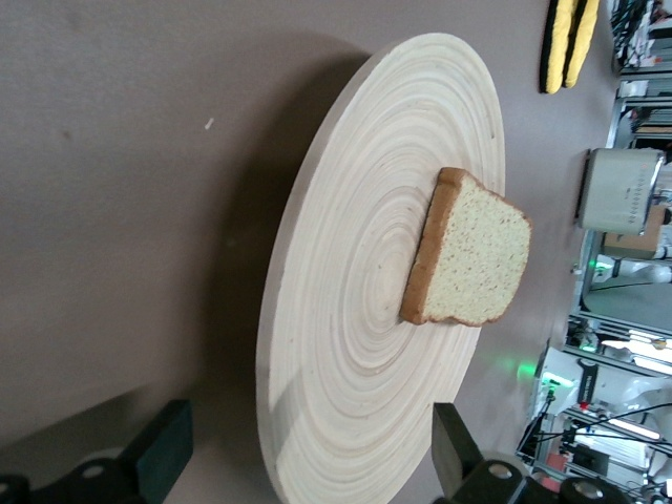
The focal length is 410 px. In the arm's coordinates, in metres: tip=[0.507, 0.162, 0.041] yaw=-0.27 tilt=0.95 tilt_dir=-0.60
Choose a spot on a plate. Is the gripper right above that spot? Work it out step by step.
Plate: pixel (347, 316)
Where the gripper would land: (286, 395)
Offset right in the image ≈ 0.074 m
Offset up in the image ≈ -0.002 m
Image right, in the arm's axes = (cos(yaw), sin(yaw)) = (cos(-0.27), sin(-0.27)) = (0.964, -0.267)
Image up, in the arm's axes = (-sin(yaw), cos(yaw)) = (0.267, 0.964)
Move = offset right × image right + offset up × image up = 0.074 × (0.964, -0.267) + (-0.002) × (0.267, 0.964) = (0.071, -0.022) m
Goal = tip + move = (0.507, 0.162) + (0.071, -0.022) = (0.578, 0.140) m
Distance to move = √(0.071² + (-0.022)²) = 0.074 m
Lined up (within 0.02 m)? 0.074 ≥ 0.02, so no
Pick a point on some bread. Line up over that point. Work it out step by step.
Bread: pixel (473, 253)
Where the gripper would land: (286, 395)
Offset right in the image ≈ 0.202 m
Offset up in the image ≈ 0.005 m
Image right, in the arm's axes = (cos(yaw), sin(yaw)) = (cos(-0.27), sin(-0.27)) = (0.964, -0.267)
Image up, in the arm's axes = (-sin(yaw), cos(yaw)) = (0.267, 0.964)
Move = offset right × image right + offset up × image up = 0.202 × (0.964, -0.267) + 0.005 × (0.267, 0.964) = (0.196, -0.049) m
Goal = tip + move = (0.507, 0.162) + (0.196, -0.049) = (0.703, 0.113) m
Distance to move = √(0.196² + (-0.049)²) = 0.202 m
Lined up before the move (within 0.02 m)? 0.202 ≥ 0.02, so no
